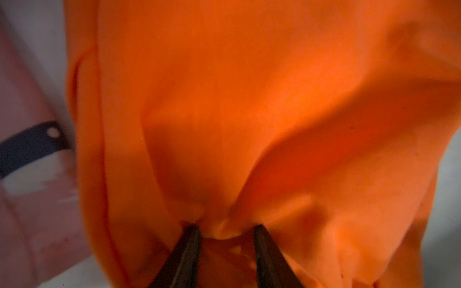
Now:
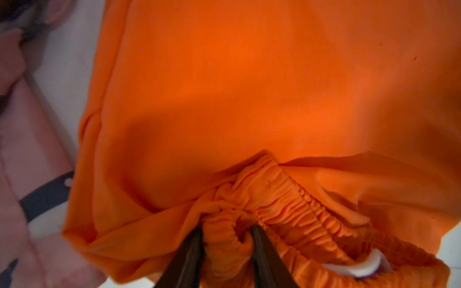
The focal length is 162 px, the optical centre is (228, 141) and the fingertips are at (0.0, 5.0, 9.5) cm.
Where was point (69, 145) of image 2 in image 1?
[49, 89]
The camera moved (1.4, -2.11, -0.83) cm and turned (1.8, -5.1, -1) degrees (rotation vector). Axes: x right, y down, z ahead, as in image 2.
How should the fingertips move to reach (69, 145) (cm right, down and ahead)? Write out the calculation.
Same point in image 1: (49, 89)
Lens distortion: small
With the camera's turn undone = (49, 89) rotated by (-1.8, 5.1, 1) degrees = (80, 96)
Shift in y = 96 - 145 = -49 px
Pixels from centre = 96 - 141 = -45 px
Depth = (focal length * move down - pixels from centre * move ahead) / shift = (162 * (-2.11) - (-45) * (-0.83)) / (-49) = (-341.82 - 37.35) / (-49) = -379.17 / (-49) = 7.7 cm
Right of the camera = (x - centre x) * depth / focal length = (69 - 228) * 7.7 / 162 = -7.6 cm
Down from the camera = (y - centre y) * depth / focal length = (145 - 141) * 7.7 / 162 = 0.2 cm
From the fingertips = (right, down, depth) - fingertips = (-7.6, 0.2, 7.7) - (0.0, 5.0, 9.5) = (-7.6, -4.8, -1.8) cm
Between the fingers? no
